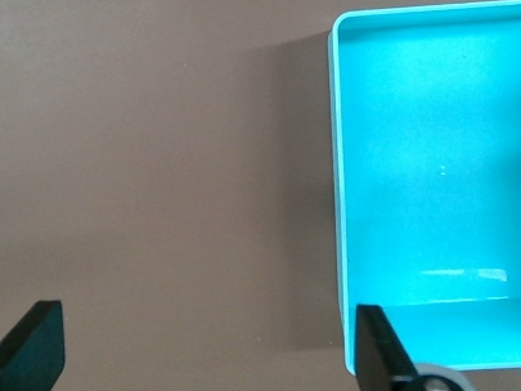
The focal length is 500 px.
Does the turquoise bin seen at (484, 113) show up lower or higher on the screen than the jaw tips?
Higher.
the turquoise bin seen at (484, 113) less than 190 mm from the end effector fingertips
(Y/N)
N.
